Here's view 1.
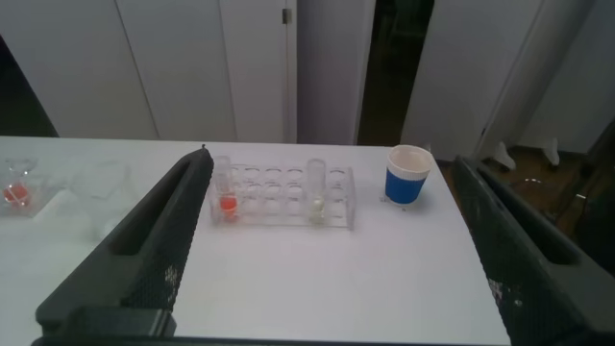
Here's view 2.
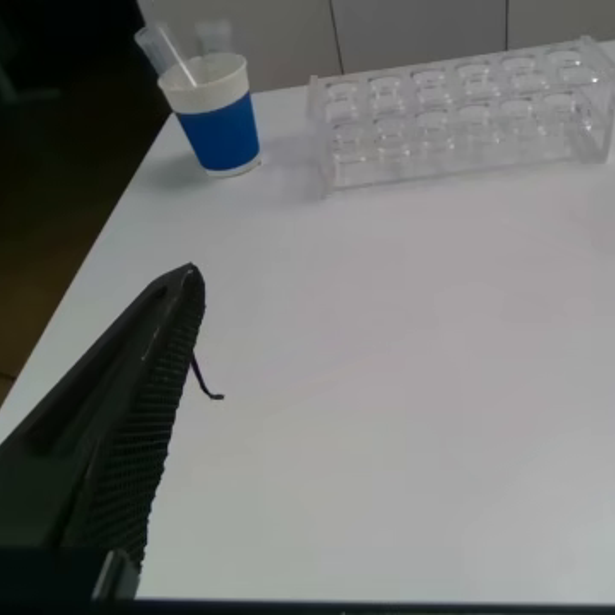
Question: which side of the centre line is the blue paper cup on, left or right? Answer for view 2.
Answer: Left.

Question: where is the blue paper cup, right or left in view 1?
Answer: Right.

